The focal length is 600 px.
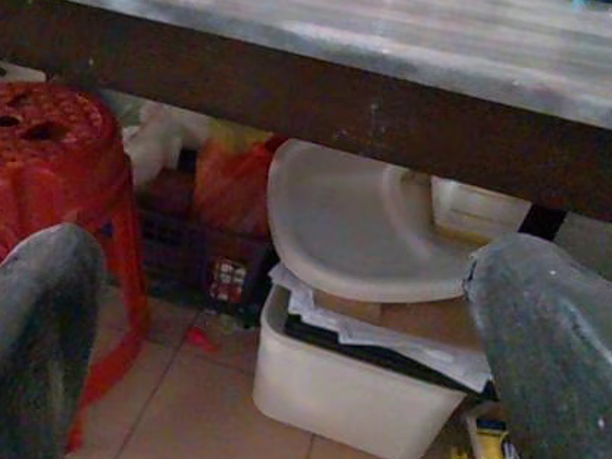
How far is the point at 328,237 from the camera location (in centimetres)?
90.7

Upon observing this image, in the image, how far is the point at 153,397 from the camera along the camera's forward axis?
0.935 meters

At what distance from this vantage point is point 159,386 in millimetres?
954

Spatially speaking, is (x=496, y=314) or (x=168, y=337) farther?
(x=168, y=337)

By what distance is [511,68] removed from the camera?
419mm

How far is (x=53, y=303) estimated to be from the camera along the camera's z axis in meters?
0.073

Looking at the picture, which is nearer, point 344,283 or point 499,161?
point 499,161

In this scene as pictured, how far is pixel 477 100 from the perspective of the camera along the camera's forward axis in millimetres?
419

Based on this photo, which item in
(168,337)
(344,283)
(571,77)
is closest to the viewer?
(571,77)

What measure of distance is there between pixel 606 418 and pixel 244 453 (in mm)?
895

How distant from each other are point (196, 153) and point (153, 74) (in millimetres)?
589

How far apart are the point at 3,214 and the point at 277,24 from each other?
0.395 meters

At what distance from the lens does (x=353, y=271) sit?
2.813 feet

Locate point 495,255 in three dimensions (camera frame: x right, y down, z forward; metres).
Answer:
(0.029, 0.004, 0.097)

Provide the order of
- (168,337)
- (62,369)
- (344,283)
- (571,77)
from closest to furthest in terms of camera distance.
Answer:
(62,369)
(571,77)
(344,283)
(168,337)

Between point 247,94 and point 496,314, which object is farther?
point 247,94

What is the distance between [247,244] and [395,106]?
0.626 meters

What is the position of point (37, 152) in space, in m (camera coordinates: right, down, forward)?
(-0.310, -0.089, 0.654)

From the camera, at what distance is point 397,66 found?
16.14 inches

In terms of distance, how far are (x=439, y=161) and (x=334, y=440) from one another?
2.023ft

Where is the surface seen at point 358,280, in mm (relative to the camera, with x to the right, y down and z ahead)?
(71, 71, 845)

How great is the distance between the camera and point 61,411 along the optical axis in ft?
0.254

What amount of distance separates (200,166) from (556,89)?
718mm
